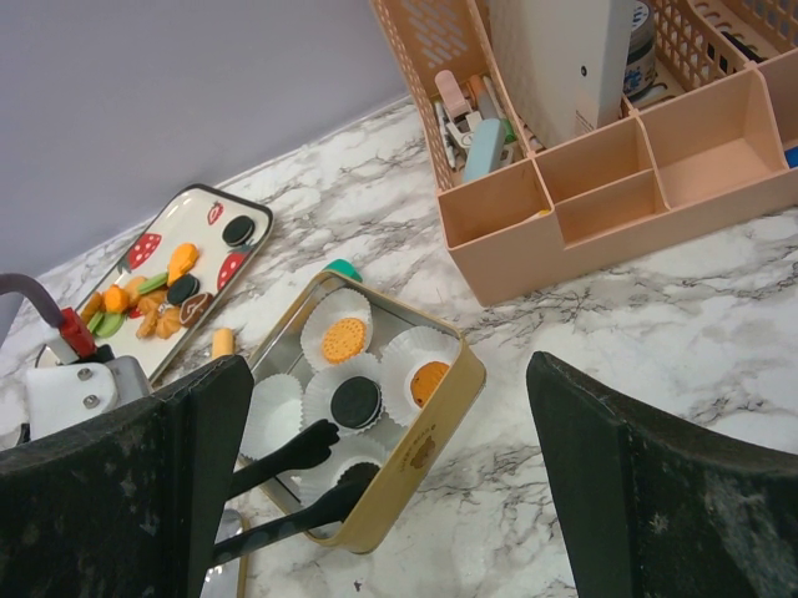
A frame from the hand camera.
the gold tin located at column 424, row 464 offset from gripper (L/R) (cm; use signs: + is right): 2.3
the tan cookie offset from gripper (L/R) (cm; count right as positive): -4.9
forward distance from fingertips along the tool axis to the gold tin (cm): 6.5
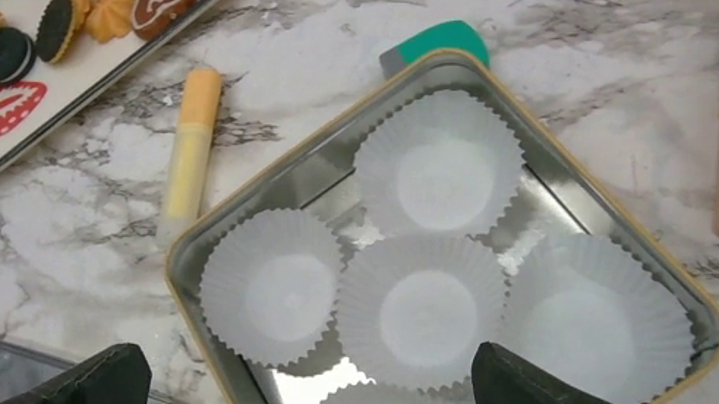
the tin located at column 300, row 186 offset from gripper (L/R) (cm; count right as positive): -0.7
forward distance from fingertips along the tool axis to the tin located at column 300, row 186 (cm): 15.8
